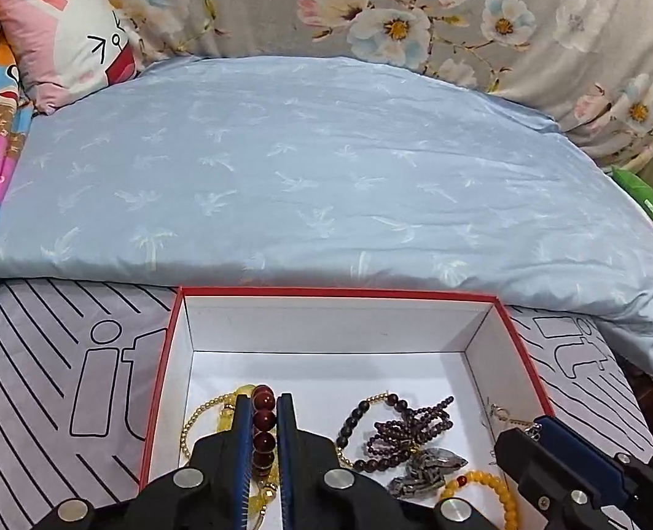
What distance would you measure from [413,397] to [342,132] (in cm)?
41.8

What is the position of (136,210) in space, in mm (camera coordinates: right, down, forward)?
(-178, -55, 325)

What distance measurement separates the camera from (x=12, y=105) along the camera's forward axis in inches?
15.94

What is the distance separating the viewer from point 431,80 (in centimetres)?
92.8

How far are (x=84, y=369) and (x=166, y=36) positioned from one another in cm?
92.1

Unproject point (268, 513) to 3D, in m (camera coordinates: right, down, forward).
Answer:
(-0.028, 0.139, 0.178)

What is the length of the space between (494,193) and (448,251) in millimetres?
209

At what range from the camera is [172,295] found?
29.7cm

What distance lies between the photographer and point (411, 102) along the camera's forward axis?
30.91 inches

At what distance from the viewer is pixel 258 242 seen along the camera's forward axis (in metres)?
0.312

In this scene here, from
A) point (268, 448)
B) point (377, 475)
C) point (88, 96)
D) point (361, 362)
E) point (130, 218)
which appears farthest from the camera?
point (88, 96)

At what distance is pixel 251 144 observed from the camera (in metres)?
0.471

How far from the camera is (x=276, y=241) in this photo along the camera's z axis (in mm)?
317

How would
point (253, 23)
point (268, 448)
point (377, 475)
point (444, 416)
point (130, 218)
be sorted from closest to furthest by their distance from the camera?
point (268, 448), point (377, 475), point (444, 416), point (130, 218), point (253, 23)

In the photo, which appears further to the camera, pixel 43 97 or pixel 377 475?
pixel 43 97

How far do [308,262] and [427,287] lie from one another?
10.4 centimetres

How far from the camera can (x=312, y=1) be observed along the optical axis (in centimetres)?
78.4

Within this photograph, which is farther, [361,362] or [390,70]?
[390,70]

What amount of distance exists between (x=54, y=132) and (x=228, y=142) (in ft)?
1.021

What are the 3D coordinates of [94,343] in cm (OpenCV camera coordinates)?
(-17.7, 5.8, 24.5)

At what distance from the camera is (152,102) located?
0.590 meters

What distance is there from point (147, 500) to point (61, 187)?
410mm

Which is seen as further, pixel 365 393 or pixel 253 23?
pixel 253 23
